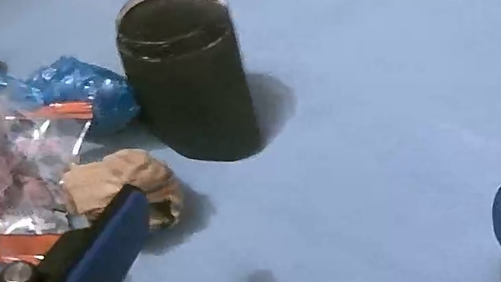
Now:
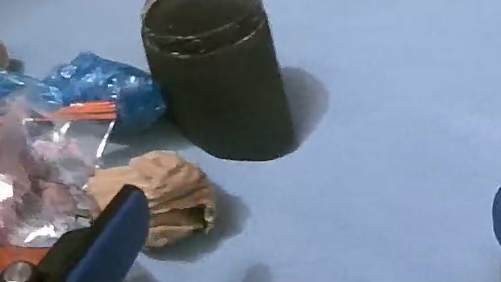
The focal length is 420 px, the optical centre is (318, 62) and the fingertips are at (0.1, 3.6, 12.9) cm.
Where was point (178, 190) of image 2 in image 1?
[146, 185]
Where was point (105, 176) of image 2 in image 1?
[79, 171]
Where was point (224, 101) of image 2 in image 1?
[193, 105]
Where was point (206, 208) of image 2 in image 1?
[172, 203]
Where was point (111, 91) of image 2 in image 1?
[88, 93]
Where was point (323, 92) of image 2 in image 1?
[291, 98]
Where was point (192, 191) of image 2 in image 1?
[160, 187]
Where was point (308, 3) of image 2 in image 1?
[279, 10]
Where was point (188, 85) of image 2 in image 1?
[160, 88]
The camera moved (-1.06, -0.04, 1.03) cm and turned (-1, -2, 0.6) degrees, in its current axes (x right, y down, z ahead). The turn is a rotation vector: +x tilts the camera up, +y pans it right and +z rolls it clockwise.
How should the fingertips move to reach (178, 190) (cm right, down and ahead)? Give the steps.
Same point in image 1: (146, 185)
Lens distortion: too large to triangulate
Depth ≈ 14.5 cm
Right of the camera ≈ -5.2 cm
Down from the camera ≈ 4.7 cm
Offset = (right, down, depth) - fingertips = (-5.2, 4.7, 14.5) - (0.1, 3.6, 12.9) = (-5.3, 1.1, 1.6) cm
Would closing now pinch that exact spot? no
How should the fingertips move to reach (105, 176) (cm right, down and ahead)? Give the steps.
Same point in image 1: (79, 171)
Lens distortion: too large to triangulate
Depth ≈ 14.6 cm
Right of the camera ≈ -8.4 cm
Down from the camera ≈ 4.5 cm
Offset = (right, down, depth) - fingertips = (-8.4, 4.5, 14.6) - (0.1, 3.6, 12.9) = (-8.5, 0.9, 1.7) cm
Would closing now pinch that exact spot? no
